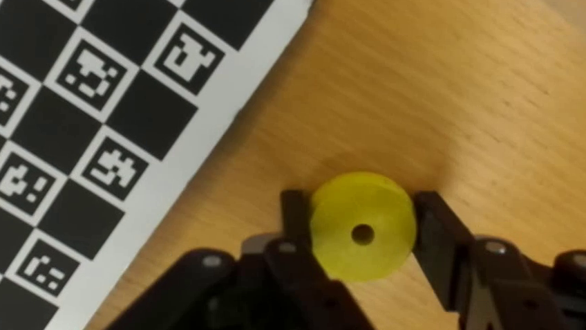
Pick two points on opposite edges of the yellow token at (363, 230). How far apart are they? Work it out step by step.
Real size ≈ 3.5 cm
Endpoints: (363, 172), (363, 280)
Size in the image = 280 - 172 = 108 px
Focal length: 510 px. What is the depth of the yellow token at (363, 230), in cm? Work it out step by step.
Distance from the camera = focal length * real size / size in the image = 510 * 3.5 / 108 = 16.5 cm
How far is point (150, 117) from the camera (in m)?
0.149
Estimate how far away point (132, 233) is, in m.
0.158
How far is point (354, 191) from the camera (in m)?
0.157
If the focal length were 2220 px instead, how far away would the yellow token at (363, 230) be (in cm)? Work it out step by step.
Distance from the camera = focal length * real size / size in the image = 2220 * 3.5 / 108 = 71.9 cm
